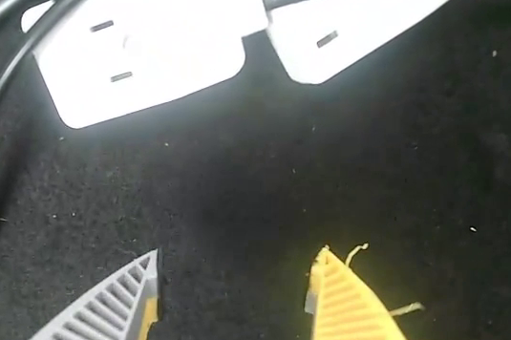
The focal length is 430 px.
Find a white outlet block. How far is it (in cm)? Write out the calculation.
Pixel: (148, 42)
Opposite edges: (41, 71), (261, 5)
Apparent size = √((261 - 41)² + (71 - 5)²) = 230 px
True size ≈ 5.7 cm
Depth = focal length × true size / apparent size = 430 × 5.7 / 230 = 10.7 cm
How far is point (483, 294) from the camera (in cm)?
15.8
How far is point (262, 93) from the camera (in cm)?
13.3
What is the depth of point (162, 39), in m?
0.105
